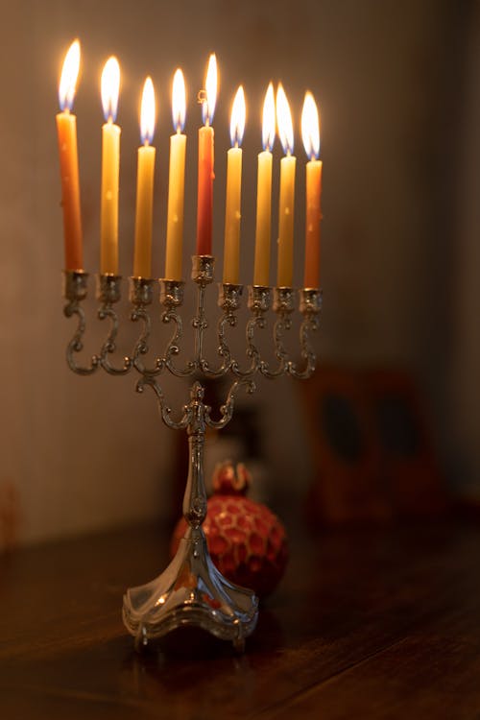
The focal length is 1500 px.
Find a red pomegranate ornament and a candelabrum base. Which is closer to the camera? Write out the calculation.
Red pomegranate ornament: at (241, 533), depth ≈ 77.1 cm
Candelabrum base: at (190, 599), depth ≈ 69.1 cm
Comparison: 69.1 < 77.1
Answer: candelabrum base
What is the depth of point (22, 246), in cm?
94.5
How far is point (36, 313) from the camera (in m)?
0.96
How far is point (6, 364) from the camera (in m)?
0.94
